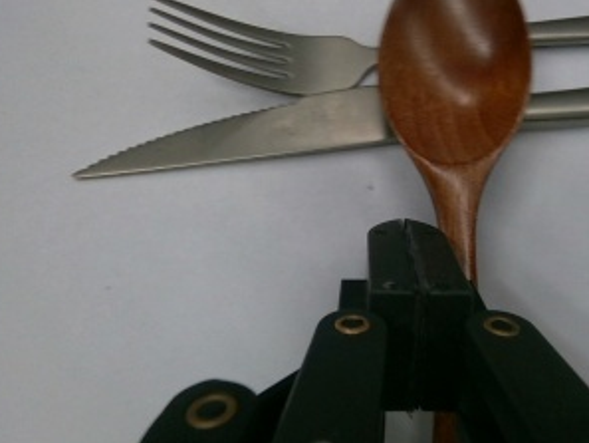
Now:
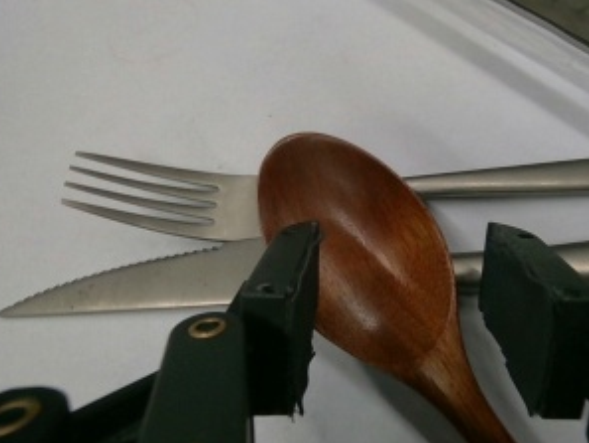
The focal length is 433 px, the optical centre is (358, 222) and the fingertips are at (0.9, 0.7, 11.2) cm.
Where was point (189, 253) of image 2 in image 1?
[269, 106]
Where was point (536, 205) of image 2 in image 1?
out of view
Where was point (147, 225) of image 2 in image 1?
[228, 74]
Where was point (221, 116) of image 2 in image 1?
out of view
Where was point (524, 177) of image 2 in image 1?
out of view
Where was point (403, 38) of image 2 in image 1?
out of view
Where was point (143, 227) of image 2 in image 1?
[225, 76]
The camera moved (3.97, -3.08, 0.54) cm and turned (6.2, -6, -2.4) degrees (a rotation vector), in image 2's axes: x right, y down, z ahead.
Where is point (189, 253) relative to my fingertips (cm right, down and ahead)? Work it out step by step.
In image 1: (269, 106)
Lens distortion: small
Without the rotation = (269, 106) rotated by (-6.2, 6, 2.4) degrees = (321, 154)
Parallax in x = 321 - 189 = 132 px
Pixels from centre = 321 - 358 = -37 px
Depth = (focal length * move right - pixels from centre * move ahead) / parallax = (433 * 3.97 - (-37) * 0.54) / 132 = (1719.01 - (-19.98)) / 132 = 1738.99 / 132 = 13.2 cm
Right of the camera = (x - centre x) * depth / focal length = (189 - 358) * 13.2 / 433 = -5.2 cm
Down from the camera = (y - centre y) * depth / focal length = (253 - 222) * 13.2 / 433 = 0.9 cm
Offset = (right, down, depth) - fingertips = (-5.2, 0.9, 13.2) - (0.9, 0.7, 11.2) = (-6.1, 0.2, 2.0) cm
Between the fingers? no
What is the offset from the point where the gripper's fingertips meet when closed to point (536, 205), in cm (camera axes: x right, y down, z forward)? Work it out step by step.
In image 1: out of view, so can't triangulate
Depth ~ 12.7 cm
Right of the camera = (x - centre x) * depth / focal length = (536 - 358) * 12.7 / 433 = 5.2 cm
Down from the camera = (y - centre y) * depth / focal length = (205 - 222) * 12.7 / 433 = -0.5 cm
Offset = (right, down, depth) - fingertips = (5.2, -0.5, 12.7) - (0.9, 0.7, 11.2) = (4.3, -1.2, 1.5) cm
Between the fingers? no
